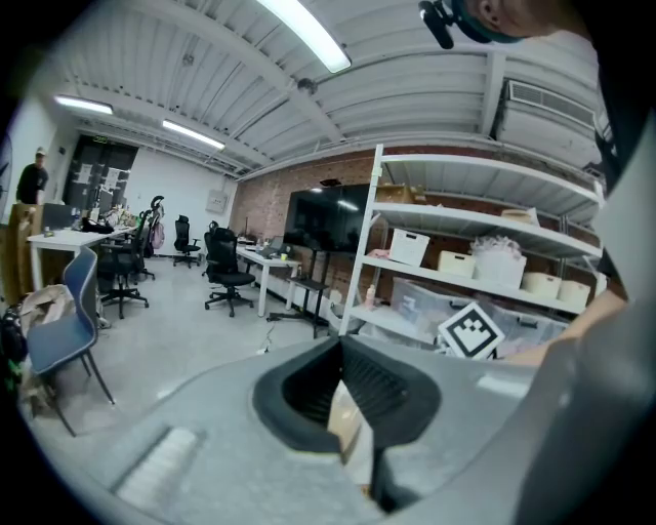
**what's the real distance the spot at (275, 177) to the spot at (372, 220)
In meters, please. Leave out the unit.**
2.571

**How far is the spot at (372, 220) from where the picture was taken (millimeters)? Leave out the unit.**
1241

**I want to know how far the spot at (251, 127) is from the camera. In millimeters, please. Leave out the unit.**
1956

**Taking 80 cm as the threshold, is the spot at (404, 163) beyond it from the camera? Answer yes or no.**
yes

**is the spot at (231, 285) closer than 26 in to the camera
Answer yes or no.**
no

